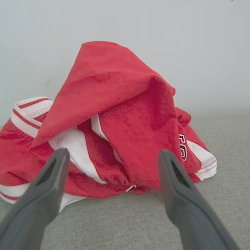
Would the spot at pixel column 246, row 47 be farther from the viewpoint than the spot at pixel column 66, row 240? yes
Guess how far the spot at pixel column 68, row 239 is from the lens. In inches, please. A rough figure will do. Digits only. 7
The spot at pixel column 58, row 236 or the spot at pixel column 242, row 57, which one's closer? spot at pixel column 58, row 236
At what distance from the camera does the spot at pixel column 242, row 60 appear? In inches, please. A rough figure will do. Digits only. 22
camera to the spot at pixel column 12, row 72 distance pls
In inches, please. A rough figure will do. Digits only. 16
